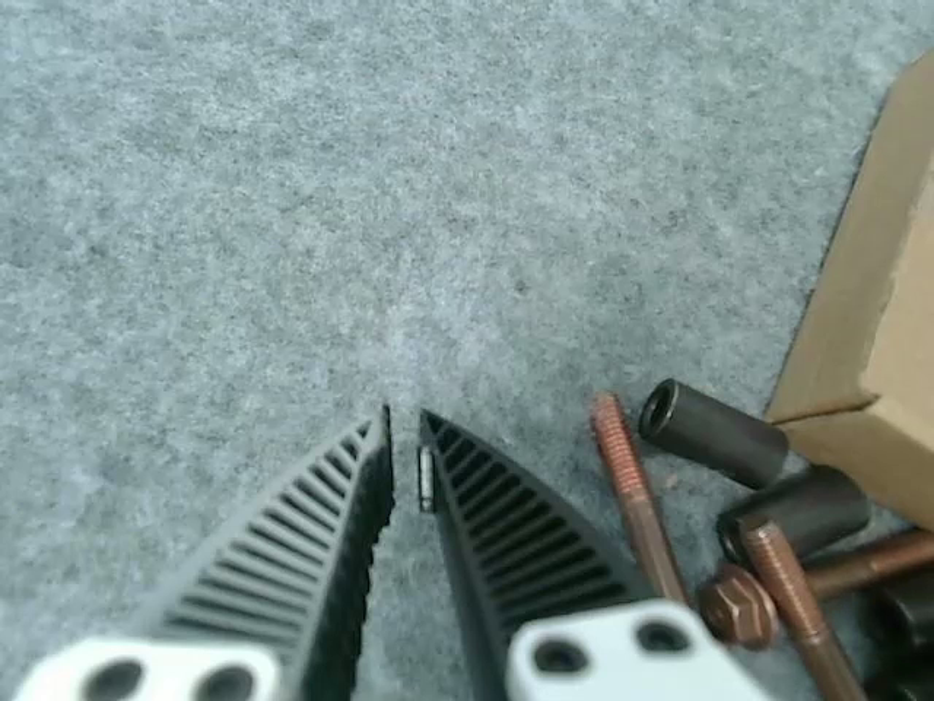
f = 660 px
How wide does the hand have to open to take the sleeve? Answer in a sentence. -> The real-world width of the sleeve is close to 16mm.
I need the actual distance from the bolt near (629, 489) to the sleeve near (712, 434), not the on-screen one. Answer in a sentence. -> Measured point to point, the bolt and the sleeve are 25mm apart.
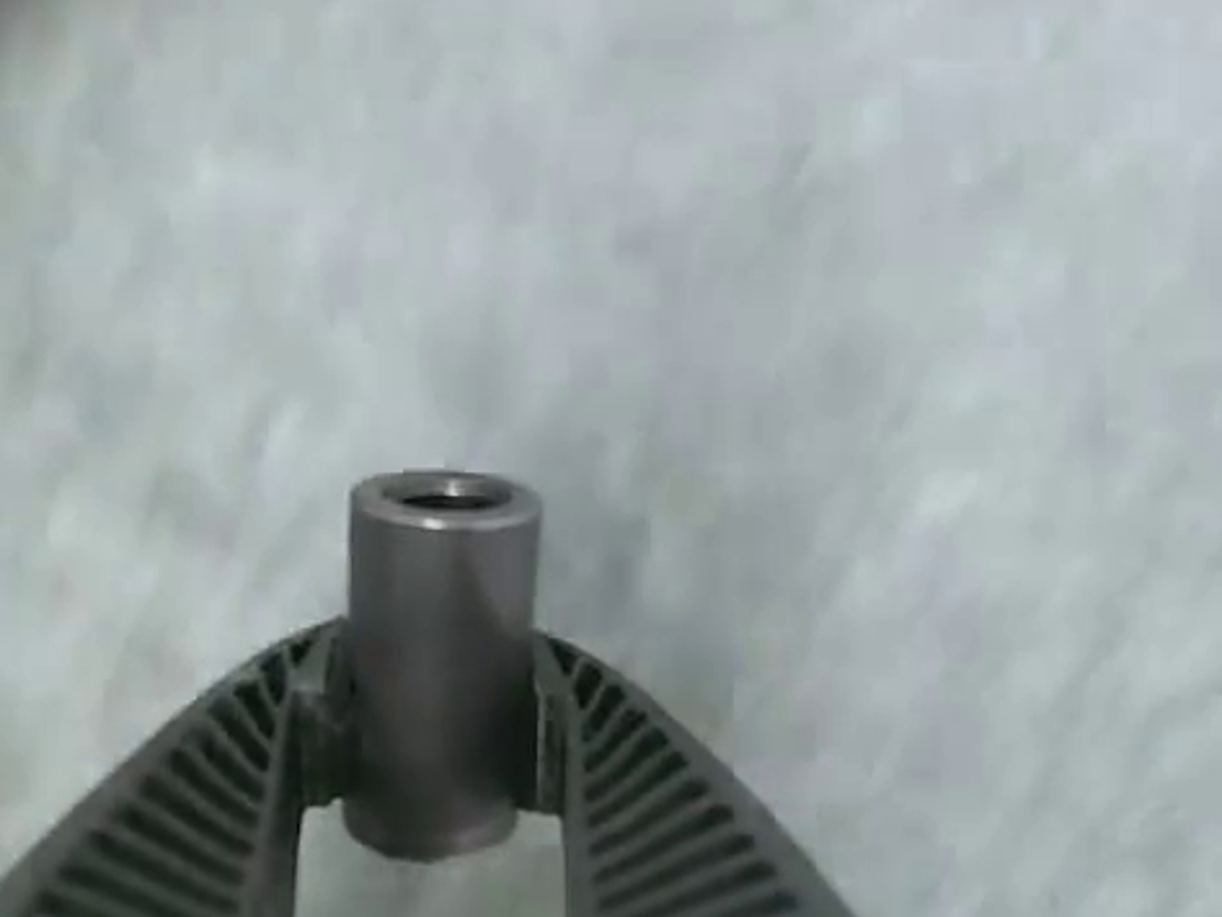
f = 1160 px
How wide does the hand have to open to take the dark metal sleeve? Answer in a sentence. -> The real-world width of the dark metal sleeve is close to 18mm.
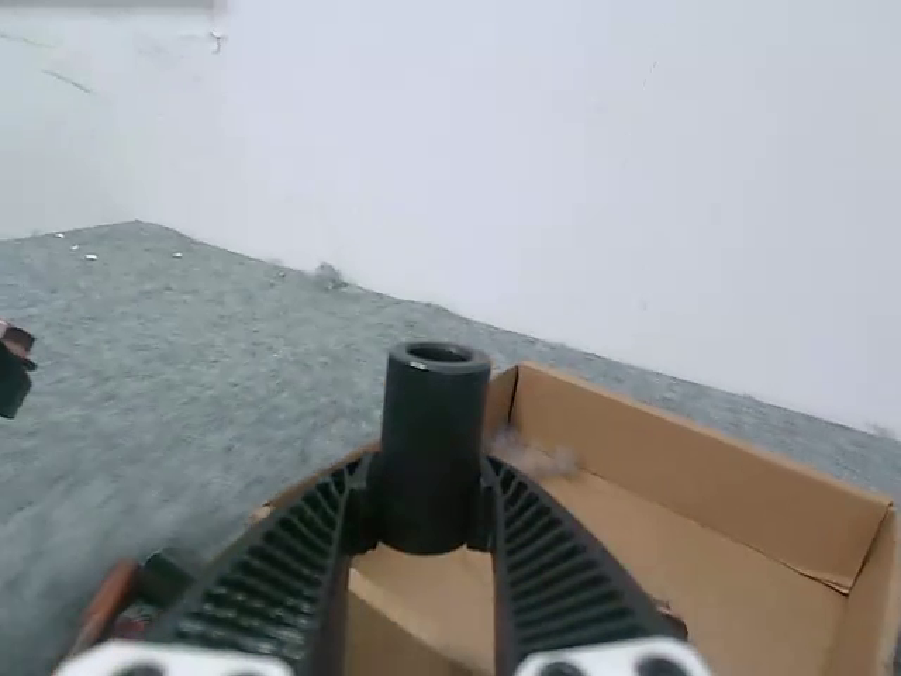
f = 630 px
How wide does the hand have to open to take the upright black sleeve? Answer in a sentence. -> The real-world width of the upright black sleeve is close to 18mm.
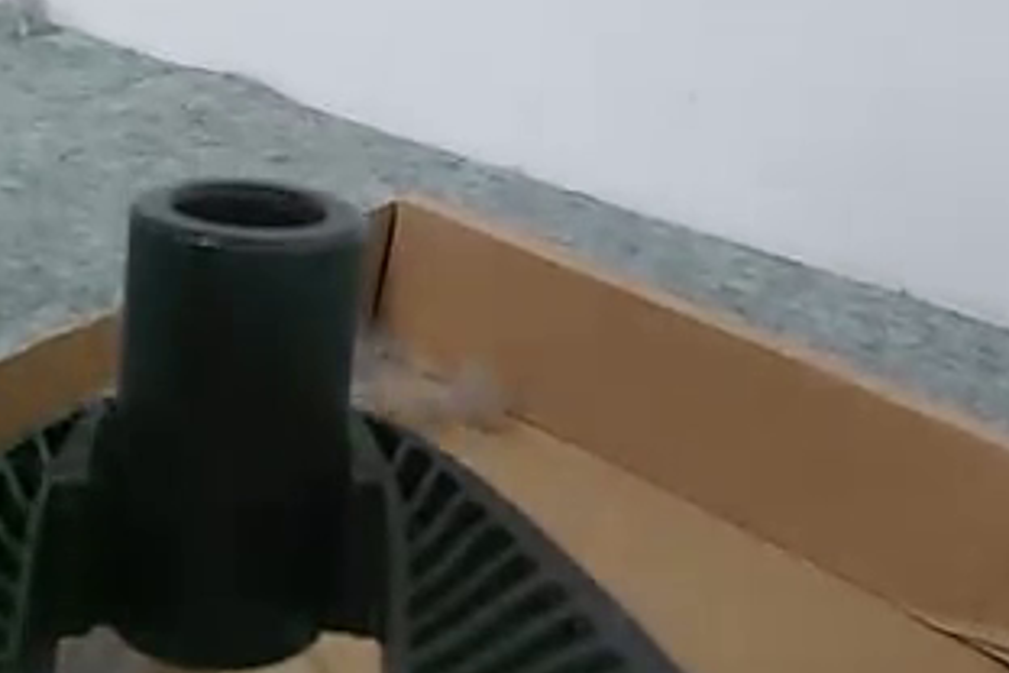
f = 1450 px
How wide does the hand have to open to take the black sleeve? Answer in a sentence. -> The real-world width of the black sleeve is close to 19mm.
